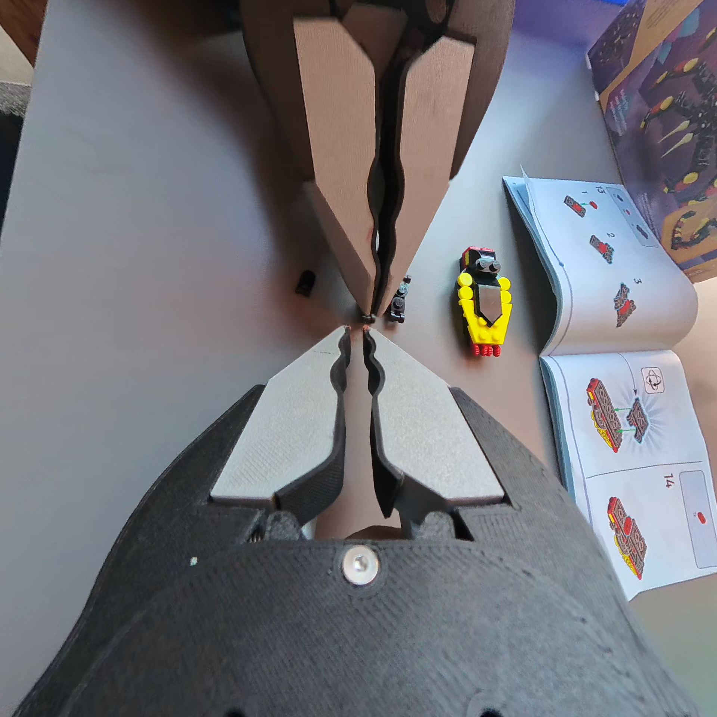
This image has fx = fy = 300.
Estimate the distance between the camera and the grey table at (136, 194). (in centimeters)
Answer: Close to 16 cm.
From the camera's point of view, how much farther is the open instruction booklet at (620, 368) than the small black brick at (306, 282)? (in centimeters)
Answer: Depth difference is 3 cm.
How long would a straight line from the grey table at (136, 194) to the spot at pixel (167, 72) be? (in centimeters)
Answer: Approximately 8 cm.
